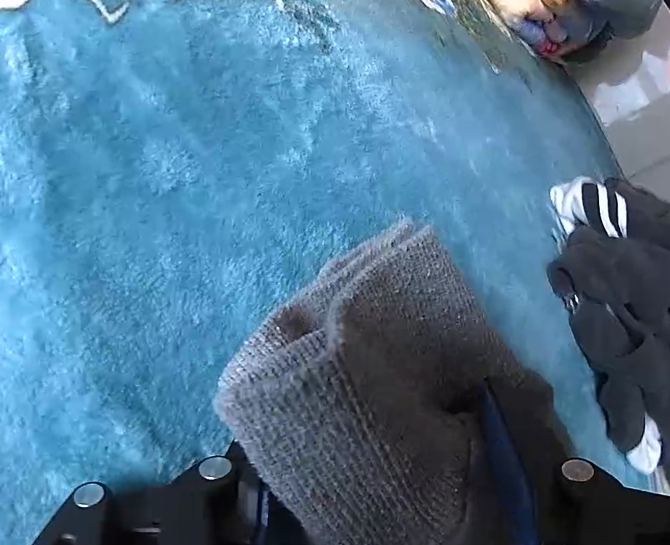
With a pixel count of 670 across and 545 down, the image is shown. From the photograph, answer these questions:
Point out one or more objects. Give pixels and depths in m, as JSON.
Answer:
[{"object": "folded grey knitted garment", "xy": [377, 395], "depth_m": 0.085}, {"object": "plush teal floral blanket", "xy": [97, 194], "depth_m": 0.102}]

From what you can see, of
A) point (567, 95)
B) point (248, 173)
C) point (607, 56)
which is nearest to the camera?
point (248, 173)

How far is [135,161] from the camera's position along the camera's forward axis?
0.11 m

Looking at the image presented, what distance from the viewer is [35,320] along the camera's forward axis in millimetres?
81

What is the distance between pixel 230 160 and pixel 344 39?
0.14m

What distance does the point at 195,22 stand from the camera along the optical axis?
0.494 feet

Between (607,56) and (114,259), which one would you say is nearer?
(114,259)

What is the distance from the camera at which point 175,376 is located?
10.1cm

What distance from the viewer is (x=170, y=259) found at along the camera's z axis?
0.11m

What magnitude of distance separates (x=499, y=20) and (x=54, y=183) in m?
0.92

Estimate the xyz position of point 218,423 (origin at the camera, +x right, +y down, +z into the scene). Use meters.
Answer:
(-0.030, 0.038, 0.103)

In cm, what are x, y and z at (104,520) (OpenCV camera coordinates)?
(-4.3, 4.4, 6.1)

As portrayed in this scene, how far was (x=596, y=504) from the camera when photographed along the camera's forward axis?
0.06 meters

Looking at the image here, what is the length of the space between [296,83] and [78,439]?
161mm

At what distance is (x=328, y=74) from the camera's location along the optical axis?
0.20 metres

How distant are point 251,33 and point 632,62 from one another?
183.8 centimetres

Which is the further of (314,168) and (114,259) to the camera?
(314,168)

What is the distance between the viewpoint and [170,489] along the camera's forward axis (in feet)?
0.23
